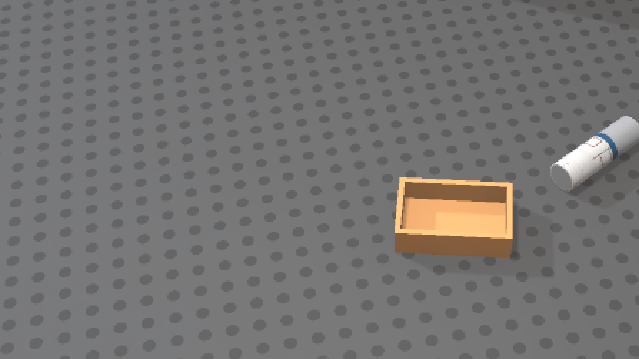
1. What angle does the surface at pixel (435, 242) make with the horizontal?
89°
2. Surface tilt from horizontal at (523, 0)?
0°
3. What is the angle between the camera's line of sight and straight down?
42°
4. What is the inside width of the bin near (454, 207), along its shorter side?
0.04 m
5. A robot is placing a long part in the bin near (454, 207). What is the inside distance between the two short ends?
0.07 m
